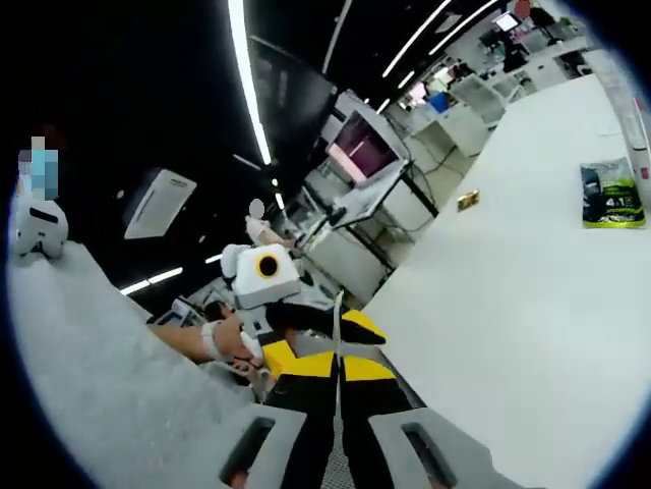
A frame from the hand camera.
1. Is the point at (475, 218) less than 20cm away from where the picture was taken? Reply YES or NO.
NO.
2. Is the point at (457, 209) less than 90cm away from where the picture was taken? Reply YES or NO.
YES.
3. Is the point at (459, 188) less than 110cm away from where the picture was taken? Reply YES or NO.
YES.
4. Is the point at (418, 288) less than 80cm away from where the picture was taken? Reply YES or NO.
YES.
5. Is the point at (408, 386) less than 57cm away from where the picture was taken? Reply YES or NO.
YES.
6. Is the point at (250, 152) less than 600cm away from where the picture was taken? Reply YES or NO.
YES.
